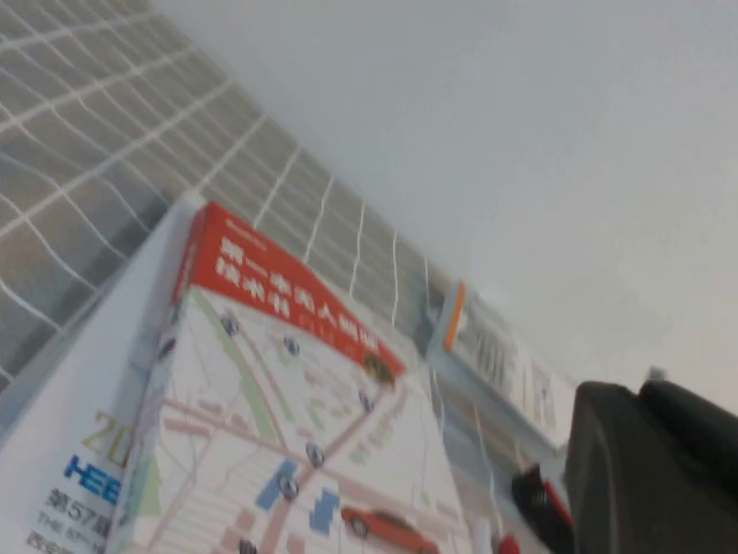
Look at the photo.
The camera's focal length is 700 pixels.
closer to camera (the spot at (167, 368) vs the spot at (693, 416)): the spot at (693, 416)
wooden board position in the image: can't see any wooden board
